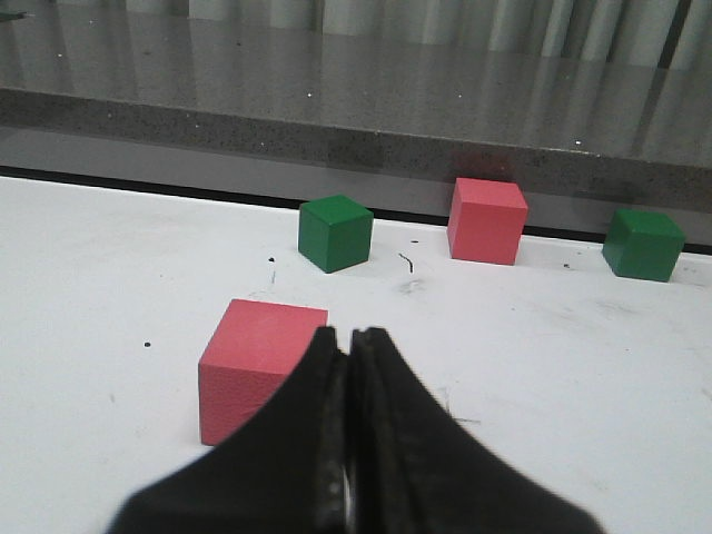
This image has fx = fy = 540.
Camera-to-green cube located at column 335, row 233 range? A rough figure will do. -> ~464 mm
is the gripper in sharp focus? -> no, it looks blurry compared with the things behind it.
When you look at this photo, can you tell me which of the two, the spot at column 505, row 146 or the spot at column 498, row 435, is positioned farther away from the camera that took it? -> The spot at column 505, row 146
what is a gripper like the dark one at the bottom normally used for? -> it's used for grabbing, holding and moving objects.
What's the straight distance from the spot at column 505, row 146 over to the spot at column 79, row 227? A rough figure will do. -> ~416 mm
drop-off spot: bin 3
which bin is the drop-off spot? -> bin 3
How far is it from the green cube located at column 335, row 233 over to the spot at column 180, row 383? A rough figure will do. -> ~178 mm
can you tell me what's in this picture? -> a dark gripper reaches over a scuffed white surface with red and green blocks on it, and there's a dark speckled ledge behind.
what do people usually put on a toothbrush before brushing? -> toothpaste
